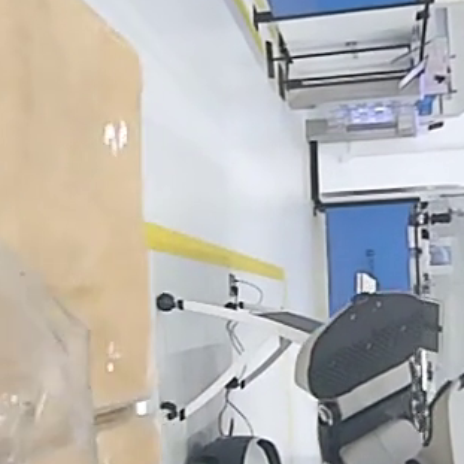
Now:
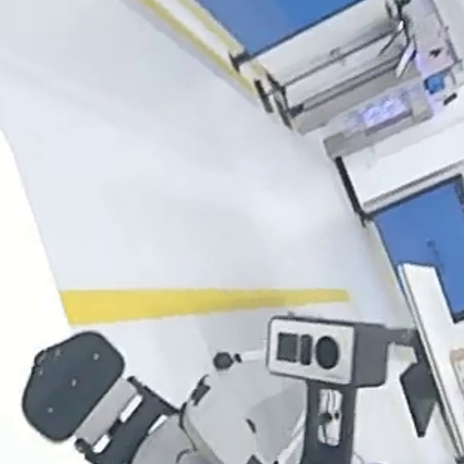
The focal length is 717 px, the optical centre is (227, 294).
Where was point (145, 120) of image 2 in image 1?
[164, 48]
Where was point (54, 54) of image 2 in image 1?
out of view
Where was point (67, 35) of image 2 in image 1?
out of view
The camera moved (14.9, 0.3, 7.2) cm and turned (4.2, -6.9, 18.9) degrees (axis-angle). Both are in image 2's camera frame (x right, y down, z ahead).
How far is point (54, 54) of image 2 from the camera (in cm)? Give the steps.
In image 1: out of view, so can't triangulate
Depth ≈ 235.9 cm
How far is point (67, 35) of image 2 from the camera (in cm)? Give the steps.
In image 1: out of view, so can't triangulate
Depth ≈ 250.7 cm
